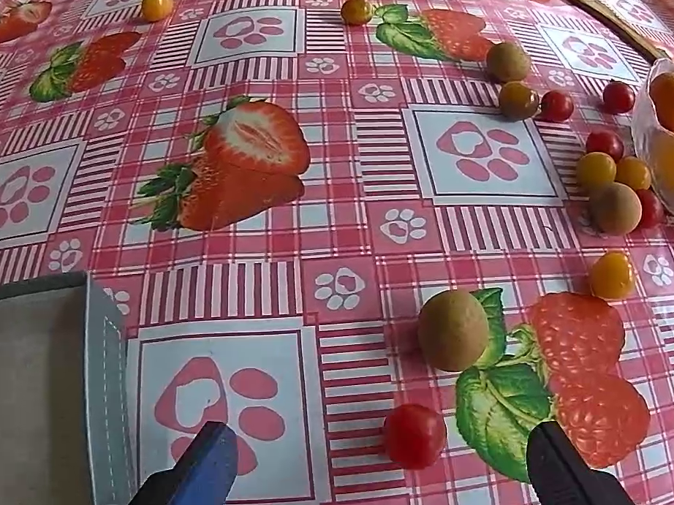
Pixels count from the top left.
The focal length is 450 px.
* **the red cherry tomato seen at (414, 435) width, estimated (cm):** 2.1
* **nearer of the tray seen at (108, 392) and the tabletop seen at (348, 174):** tray
* **the tray seen at (108, 392) to the red cherry tomato seen at (414, 435) straight line (cm):** 10.1
